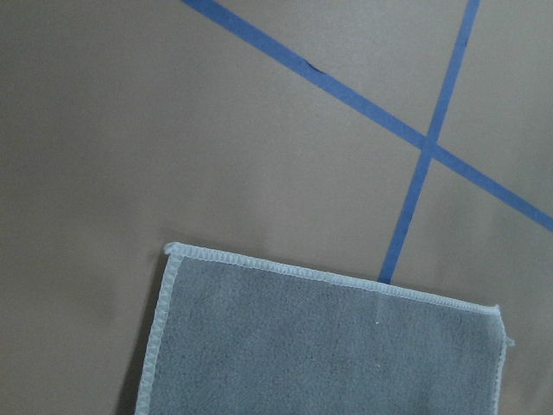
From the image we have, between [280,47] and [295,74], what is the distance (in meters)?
0.017

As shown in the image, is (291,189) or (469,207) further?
(469,207)

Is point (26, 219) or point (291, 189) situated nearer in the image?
point (26, 219)

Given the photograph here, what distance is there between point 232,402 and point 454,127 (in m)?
0.229

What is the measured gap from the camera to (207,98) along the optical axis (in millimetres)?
214

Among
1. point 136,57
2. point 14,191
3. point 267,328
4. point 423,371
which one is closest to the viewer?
point 14,191

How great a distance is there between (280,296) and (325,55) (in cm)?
14.5

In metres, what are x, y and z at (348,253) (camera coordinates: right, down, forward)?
(0.045, 0.027, 0.248)

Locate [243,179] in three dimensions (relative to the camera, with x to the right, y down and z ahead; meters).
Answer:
(-0.018, -0.016, 0.221)

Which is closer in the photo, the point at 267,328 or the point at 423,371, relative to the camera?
the point at 267,328

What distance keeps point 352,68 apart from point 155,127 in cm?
12.6

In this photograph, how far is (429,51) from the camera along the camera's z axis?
0.893ft

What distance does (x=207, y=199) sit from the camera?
0.701ft

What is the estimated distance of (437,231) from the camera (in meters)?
0.275

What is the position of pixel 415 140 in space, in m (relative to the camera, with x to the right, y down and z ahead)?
(0.092, -0.046, 0.267)

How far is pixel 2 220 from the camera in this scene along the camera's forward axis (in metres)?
0.178

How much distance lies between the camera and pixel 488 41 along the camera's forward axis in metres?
0.294

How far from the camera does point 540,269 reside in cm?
31.7

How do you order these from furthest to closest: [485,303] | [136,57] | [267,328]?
[485,303], [267,328], [136,57]

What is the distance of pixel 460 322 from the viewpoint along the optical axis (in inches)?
11.10

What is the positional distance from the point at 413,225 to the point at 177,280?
0.156 meters

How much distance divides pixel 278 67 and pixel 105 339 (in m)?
0.171

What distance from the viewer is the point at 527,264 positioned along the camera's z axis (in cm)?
31.1
